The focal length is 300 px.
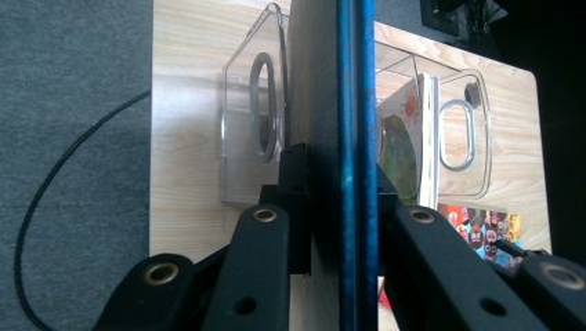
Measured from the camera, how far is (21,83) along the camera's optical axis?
0.76 meters

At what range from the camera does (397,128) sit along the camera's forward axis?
33.2 cm

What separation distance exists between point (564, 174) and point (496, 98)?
2.696 feet

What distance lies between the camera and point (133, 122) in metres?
0.87

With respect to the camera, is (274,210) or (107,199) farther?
(107,199)

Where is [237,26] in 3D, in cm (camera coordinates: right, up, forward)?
(-6.5, 16.0, 34.4)

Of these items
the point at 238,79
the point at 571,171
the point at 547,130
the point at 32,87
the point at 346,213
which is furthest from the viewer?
the point at 547,130

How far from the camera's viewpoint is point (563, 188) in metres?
1.12

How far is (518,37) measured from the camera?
4.657 ft

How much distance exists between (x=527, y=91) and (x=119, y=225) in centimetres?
107.2

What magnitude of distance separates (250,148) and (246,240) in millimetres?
278

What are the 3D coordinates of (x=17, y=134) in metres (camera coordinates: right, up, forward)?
(-0.688, 0.078, 0.743)

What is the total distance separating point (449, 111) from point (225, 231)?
435 millimetres

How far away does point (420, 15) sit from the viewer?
1526 millimetres

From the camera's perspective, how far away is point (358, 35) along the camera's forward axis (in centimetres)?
6.7

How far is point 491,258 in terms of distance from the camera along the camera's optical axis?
0.51 metres

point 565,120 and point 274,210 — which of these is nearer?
point 274,210

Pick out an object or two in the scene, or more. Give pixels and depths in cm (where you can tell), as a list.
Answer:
- rack (263,109)
- book (353,138): 6.8 cm
